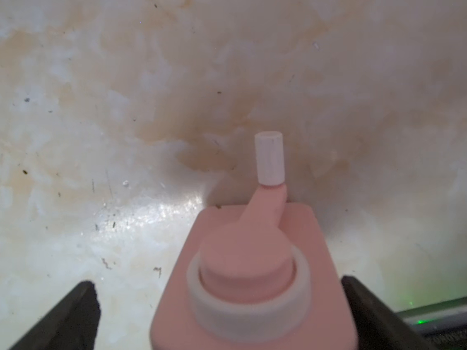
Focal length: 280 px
Query: Given the gripper's current pointing direction, how far ahead of the fingertips is the white knob at (269, 157)?
Result: 4.2 centimeters
Query: What's the tool-frame vertical offset between the gripper's line and the white knob at (269, 157)?
Result: up by 3.0 centimeters
Query: Operator question: is the white knob at (269, 157) to the gripper's left in this view?
Result: no
